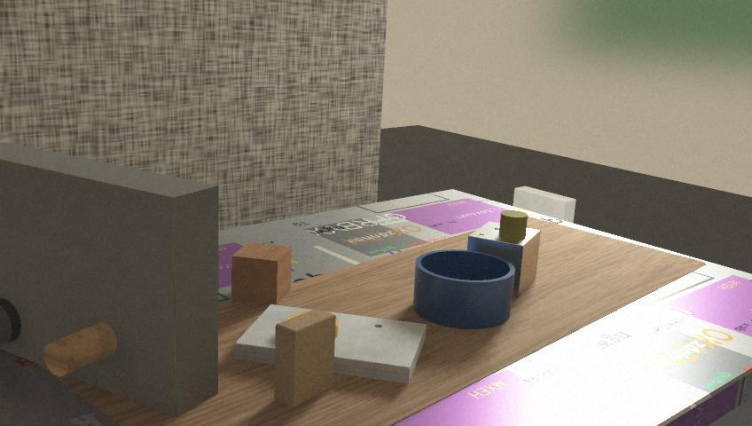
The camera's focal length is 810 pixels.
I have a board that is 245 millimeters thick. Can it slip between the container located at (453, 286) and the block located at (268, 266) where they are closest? No
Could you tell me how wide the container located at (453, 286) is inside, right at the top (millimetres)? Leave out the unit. 80
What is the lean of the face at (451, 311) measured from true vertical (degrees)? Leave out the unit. 1
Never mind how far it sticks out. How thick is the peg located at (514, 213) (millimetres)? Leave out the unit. 26
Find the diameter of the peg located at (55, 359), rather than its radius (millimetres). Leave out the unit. 23
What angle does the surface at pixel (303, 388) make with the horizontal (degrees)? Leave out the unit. 90
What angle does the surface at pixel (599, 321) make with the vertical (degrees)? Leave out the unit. 87
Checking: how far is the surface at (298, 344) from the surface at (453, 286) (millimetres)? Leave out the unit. 191
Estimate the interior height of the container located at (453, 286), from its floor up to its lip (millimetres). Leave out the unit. 40
